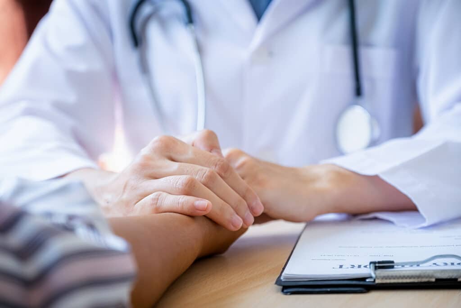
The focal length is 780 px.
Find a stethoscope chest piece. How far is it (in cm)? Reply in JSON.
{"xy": [356, 130], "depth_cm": 72.1}
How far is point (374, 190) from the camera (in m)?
0.586
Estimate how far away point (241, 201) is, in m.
0.518
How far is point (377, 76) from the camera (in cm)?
74.6
